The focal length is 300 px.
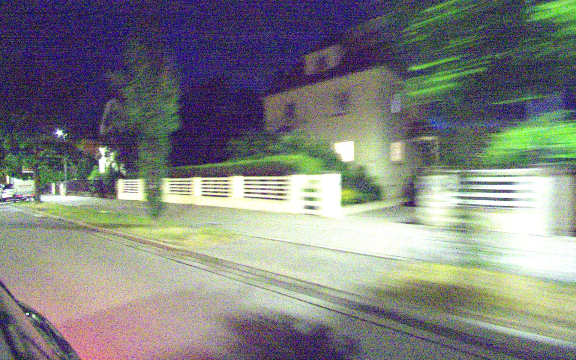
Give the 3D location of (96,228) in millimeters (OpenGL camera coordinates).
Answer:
(-6102, -1561, -9778)

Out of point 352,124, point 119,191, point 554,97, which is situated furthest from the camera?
point 119,191

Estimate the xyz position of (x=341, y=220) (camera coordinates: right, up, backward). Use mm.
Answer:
(1786, -1232, -9245)

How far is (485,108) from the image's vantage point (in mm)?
3472

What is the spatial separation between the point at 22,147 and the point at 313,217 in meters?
18.8

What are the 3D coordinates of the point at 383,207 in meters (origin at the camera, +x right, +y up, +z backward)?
(4.23, -1.17, -12.64)

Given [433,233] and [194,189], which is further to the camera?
[194,189]

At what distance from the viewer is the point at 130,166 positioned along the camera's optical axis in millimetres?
21017

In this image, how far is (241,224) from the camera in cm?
922

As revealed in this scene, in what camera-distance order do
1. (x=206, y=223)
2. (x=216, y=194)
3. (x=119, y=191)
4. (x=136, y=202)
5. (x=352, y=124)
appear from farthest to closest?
(x=119, y=191), (x=136, y=202), (x=352, y=124), (x=216, y=194), (x=206, y=223)

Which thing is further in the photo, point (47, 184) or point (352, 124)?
point (47, 184)

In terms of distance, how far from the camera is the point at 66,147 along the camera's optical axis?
2063 cm

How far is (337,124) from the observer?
58.7 ft

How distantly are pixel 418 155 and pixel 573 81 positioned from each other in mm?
18716

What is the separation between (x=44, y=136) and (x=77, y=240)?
1452 centimetres

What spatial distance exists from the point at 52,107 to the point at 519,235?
2420 centimetres

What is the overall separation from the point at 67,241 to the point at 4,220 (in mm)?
8853

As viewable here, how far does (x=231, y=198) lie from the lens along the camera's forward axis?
42.8 feet

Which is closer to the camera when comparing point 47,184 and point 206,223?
point 206,223

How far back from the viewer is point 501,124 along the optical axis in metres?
3.49

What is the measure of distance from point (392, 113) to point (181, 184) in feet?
41.4

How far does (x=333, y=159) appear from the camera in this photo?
13.3m

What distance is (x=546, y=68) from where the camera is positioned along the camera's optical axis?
290cm
